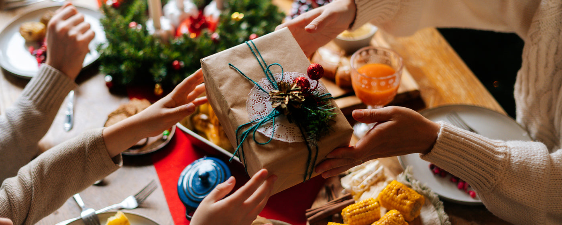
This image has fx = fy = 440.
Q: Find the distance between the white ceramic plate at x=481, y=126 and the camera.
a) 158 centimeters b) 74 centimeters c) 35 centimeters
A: b) 74 centimeters
